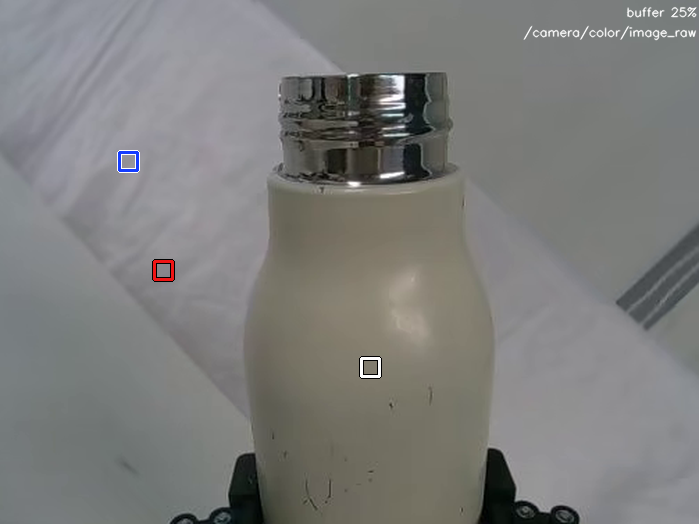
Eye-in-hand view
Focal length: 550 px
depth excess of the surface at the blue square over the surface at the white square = 52 centimeters
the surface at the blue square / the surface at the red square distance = 13 centimeters
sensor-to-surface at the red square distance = 62 centimeters
